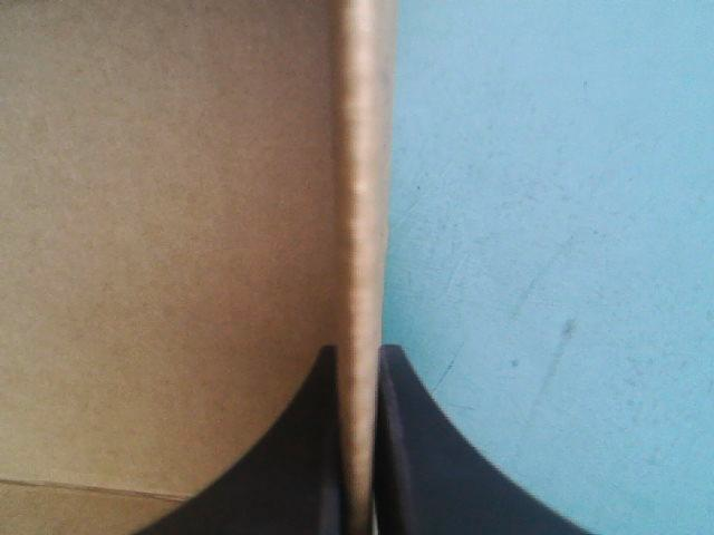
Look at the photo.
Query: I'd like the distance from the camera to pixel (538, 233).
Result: The camera is 32.7 centimetres from pixel (538, 233).
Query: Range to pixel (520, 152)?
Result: Roughly 32.9 centimetres.
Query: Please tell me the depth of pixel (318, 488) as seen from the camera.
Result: It's 6.9 centimetres away.
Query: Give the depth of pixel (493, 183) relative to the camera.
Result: I'd say 32.9 centimetres.
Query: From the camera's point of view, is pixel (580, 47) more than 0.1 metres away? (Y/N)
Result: Y
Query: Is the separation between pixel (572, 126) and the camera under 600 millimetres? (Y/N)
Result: Y
